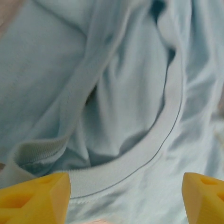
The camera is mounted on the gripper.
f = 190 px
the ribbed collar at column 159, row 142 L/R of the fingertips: right
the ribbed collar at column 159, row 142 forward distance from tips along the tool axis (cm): 8.2
